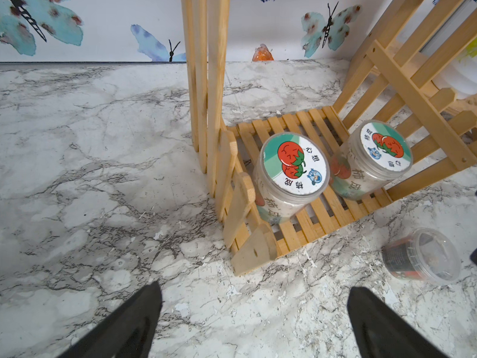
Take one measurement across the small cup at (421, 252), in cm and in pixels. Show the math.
True size ≈ 6.8 cm
Opposite edges: (417, 279), (426, 227)
Apparent size = √((426 - 417)² + (279 - 227)²) = 53 px
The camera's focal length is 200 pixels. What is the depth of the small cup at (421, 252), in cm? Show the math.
Depth = focal length · true size / apparent size = 200 · 6.8 / 53 = 25.7 cm
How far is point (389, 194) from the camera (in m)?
0.348
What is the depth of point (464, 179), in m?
0.446
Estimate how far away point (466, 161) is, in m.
0.244
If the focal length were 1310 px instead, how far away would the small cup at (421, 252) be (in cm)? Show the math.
Depth = focal length · true size / apparent size = 1310 · 6.8 / 53 = 168.1 cm
